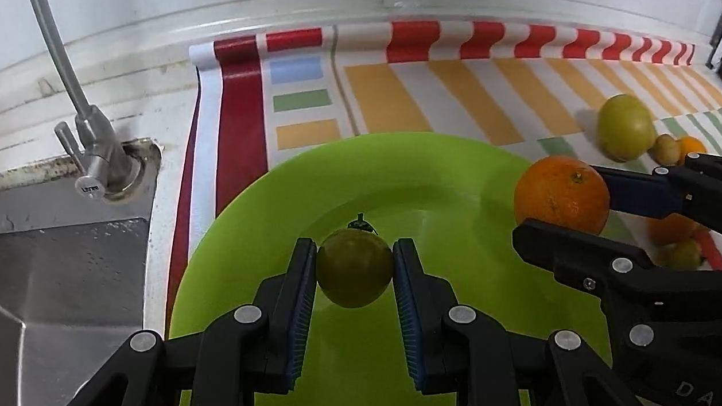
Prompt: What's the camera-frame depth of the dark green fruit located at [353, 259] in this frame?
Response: 4.3 inches

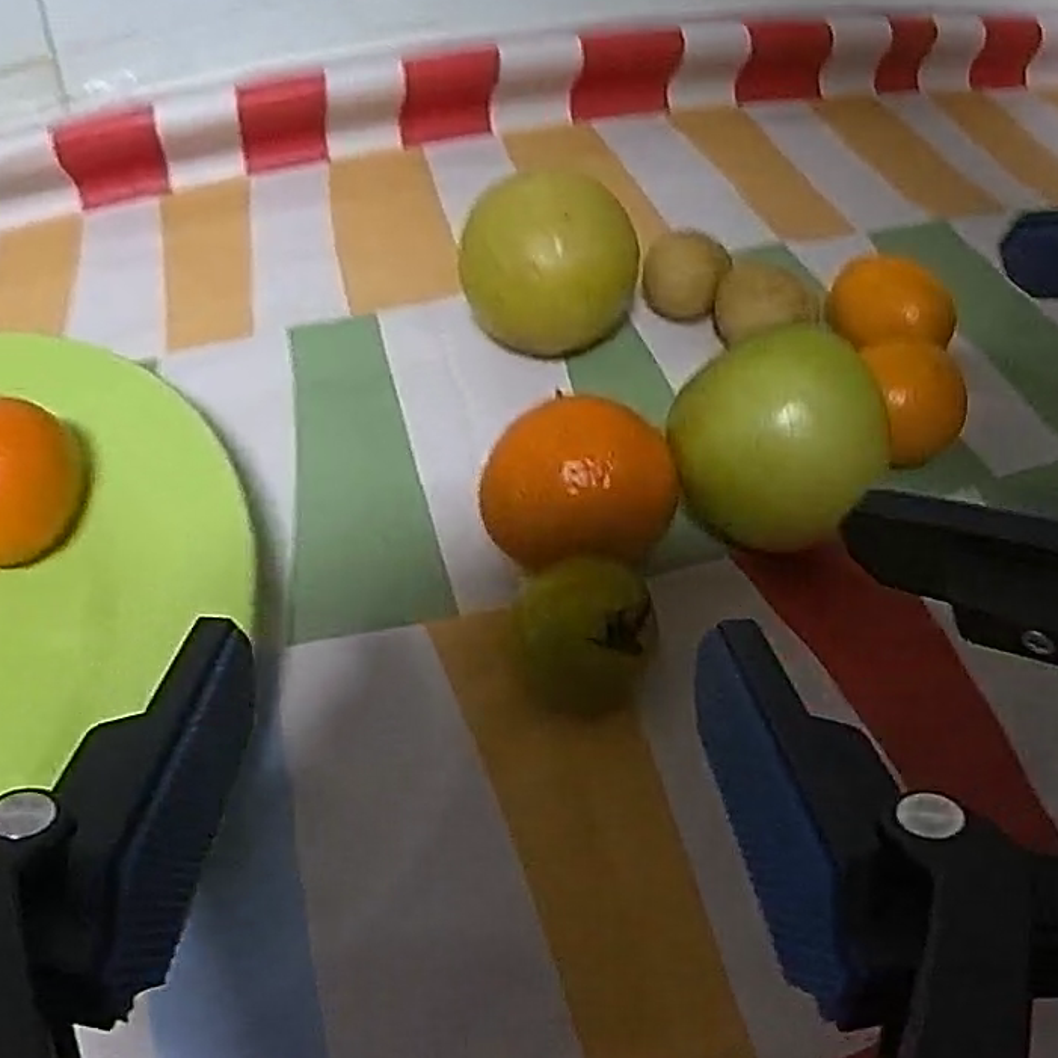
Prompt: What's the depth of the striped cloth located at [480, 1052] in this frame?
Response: 4.9 inches

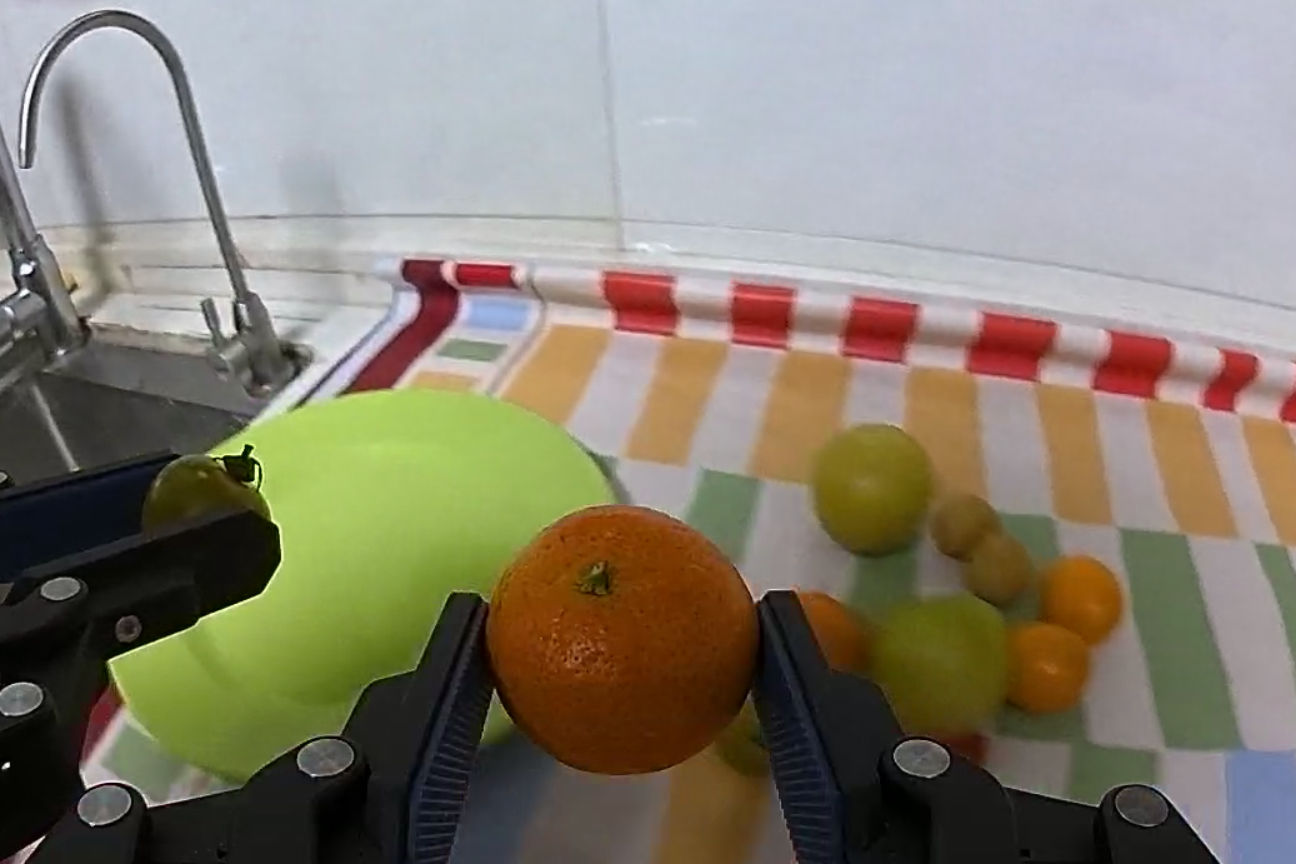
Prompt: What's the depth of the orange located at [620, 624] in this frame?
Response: 3.9 inches

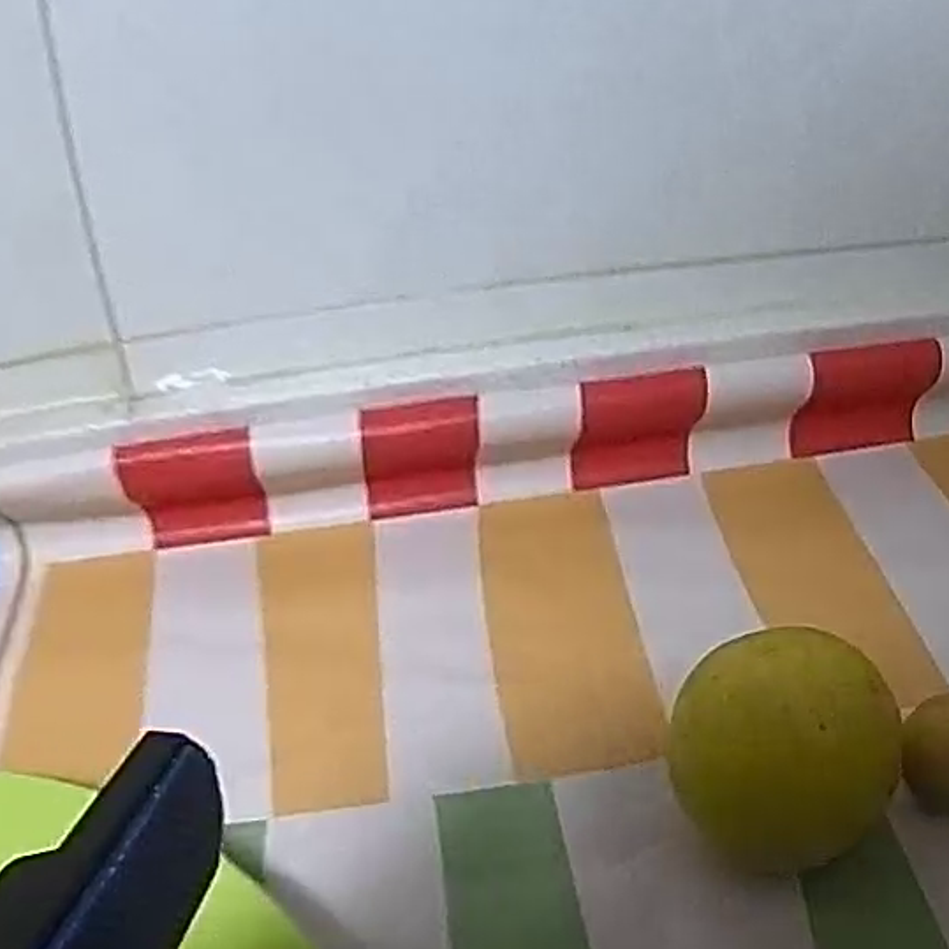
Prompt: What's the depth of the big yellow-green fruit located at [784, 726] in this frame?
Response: 8.0 inches

